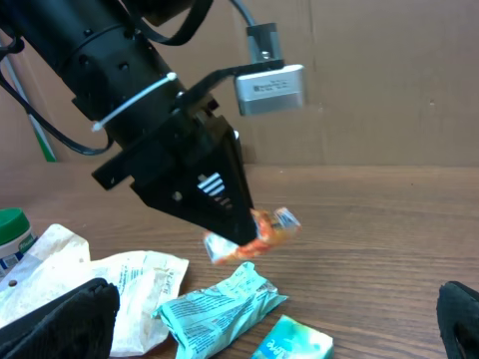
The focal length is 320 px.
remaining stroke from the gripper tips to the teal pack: 11 cm
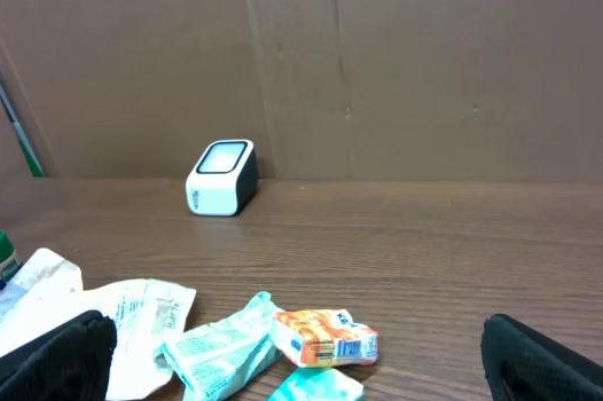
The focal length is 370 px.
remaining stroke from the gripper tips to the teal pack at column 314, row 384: 11 cm
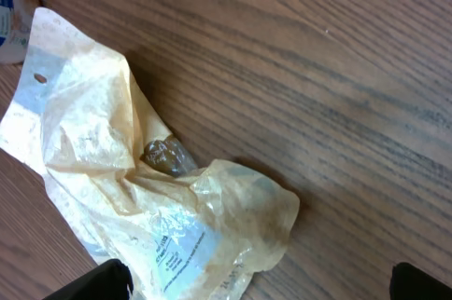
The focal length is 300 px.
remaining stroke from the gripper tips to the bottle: 16 cm
